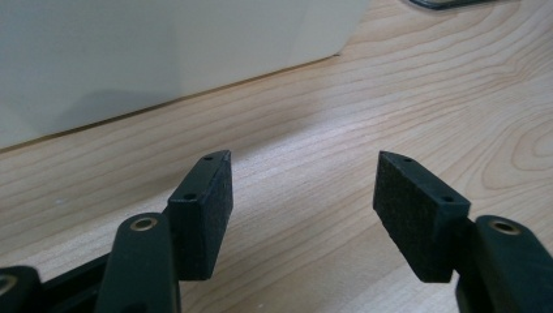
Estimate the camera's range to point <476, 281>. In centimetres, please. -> 6.1
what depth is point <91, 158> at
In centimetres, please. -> 11.9
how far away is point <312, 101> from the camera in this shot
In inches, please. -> 6.2
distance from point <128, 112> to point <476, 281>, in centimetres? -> 13.6
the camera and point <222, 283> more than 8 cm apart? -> yes
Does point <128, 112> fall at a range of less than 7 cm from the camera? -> no
